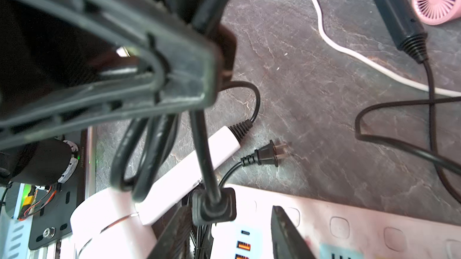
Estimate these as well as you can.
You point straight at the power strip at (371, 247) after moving 11.8 centimeters to the right and 8.7 centimeters down.
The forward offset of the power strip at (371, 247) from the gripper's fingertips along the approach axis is 3.9 centimeters.
